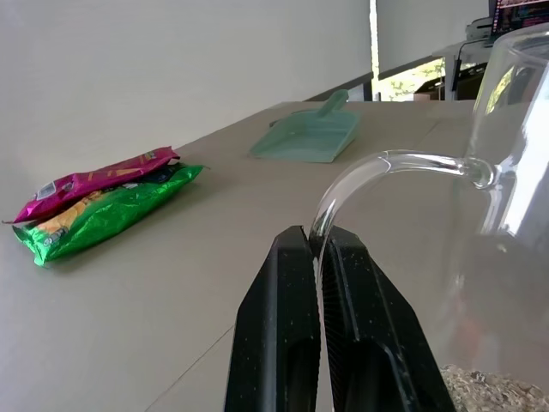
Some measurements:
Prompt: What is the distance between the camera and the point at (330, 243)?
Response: The distance from the camera to the point at (330, 243) comes out to 3.1 inches.

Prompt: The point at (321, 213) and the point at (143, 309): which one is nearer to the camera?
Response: Of the point at (321, 213) and the point at (143, 309), the lower depth value goes to the point at (321, 213).

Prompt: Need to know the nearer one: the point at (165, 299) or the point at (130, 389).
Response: Comparing the point at (165, 299) and the point at (130, 389), the smaller distance from the camera belongs to the point at (130, 389).

